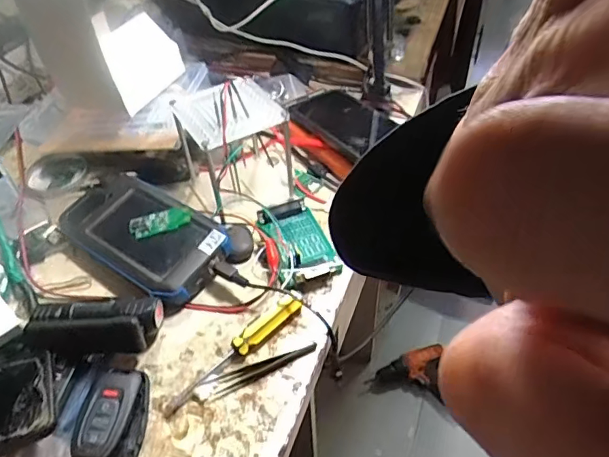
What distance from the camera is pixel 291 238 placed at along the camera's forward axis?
1.600 feet

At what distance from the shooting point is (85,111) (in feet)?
1.722

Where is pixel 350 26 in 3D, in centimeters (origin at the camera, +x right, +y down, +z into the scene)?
(6.6, -29.3, 71.5)

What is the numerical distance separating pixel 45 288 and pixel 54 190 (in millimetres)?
144

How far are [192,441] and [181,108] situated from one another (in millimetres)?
299

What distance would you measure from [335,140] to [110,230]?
0.811ft

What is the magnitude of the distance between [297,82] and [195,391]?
424mm

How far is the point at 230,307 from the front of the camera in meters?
0.445

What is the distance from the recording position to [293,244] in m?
0.481

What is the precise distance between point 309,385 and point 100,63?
1.178ft

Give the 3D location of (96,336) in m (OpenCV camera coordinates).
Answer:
(-0.167, 0.087, 0.397)

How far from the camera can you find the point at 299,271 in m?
0.450

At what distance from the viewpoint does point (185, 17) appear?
0.739 m

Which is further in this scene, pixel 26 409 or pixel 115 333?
pixel 115 333

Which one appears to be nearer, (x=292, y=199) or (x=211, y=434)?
(x=211, y=434)

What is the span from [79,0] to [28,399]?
13.25 inches

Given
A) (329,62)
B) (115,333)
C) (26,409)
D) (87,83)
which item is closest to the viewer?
(26,409)

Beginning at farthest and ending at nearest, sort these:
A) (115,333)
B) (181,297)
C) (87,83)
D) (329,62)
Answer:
(329,62) → (87,83) → (181,297) → (115,333)

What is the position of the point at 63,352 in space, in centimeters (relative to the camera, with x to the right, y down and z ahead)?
(-19.5, 10.1, 40.0)

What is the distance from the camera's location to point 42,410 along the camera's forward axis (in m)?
0.351

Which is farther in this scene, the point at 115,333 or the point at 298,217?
the point at 298,217

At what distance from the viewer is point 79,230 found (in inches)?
19.40

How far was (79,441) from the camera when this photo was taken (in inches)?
14.01
